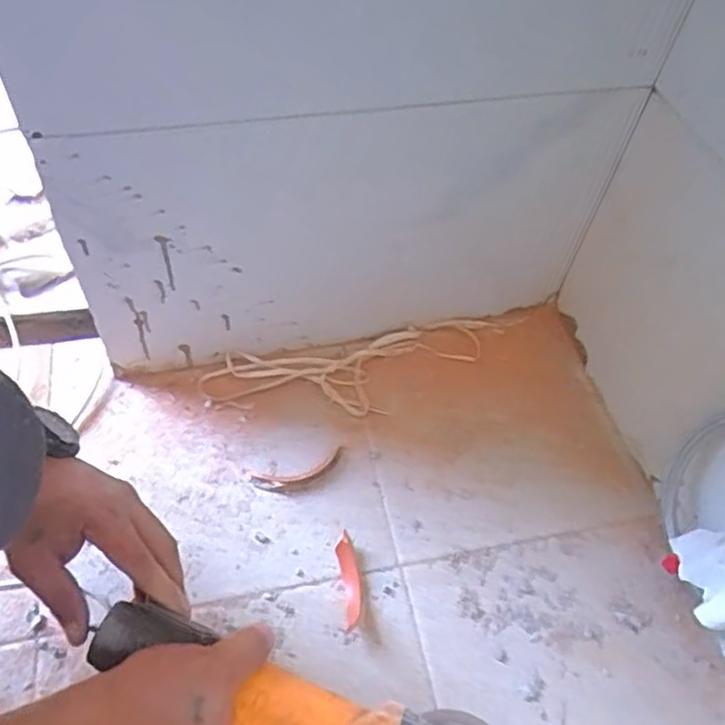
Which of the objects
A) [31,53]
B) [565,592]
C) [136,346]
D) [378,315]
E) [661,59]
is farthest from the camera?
[378,315]

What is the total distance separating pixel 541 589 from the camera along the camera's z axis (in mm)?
584

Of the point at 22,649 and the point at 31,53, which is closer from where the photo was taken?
the point at 31,53

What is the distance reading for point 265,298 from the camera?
0.643 m

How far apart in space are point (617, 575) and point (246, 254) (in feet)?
1.444

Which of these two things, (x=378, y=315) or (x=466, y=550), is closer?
(x=466, y=550)

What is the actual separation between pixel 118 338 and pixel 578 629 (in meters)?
0.491

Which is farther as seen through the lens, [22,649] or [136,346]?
[136,346]

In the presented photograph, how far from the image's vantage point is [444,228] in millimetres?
648

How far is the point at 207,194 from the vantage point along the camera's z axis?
1.710ft

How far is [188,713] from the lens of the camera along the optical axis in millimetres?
358

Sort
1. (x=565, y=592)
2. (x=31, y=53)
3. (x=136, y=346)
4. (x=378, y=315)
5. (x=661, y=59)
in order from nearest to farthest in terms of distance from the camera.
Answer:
1. (x=31, y=53)
2. (x=661, y=59)
3. (x=565, y=592)
4. (x=136, y=346)
5. (x=378, y=315)

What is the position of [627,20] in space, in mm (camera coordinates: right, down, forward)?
(182, -235, 453)

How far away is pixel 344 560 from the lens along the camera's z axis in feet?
1.855

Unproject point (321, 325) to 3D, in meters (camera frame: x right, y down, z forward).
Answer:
(-0.044, -0.039, 0.695)

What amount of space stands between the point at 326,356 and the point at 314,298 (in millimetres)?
87

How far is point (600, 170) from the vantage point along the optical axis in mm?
652

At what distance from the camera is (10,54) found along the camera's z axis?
0.402 meters

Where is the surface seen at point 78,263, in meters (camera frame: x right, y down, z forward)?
(-0.236, -0.082, 0.548)

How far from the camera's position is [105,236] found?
535 millimetres

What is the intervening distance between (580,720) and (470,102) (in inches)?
19.43

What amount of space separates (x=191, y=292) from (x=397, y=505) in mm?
276

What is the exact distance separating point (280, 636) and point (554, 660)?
22.9cm
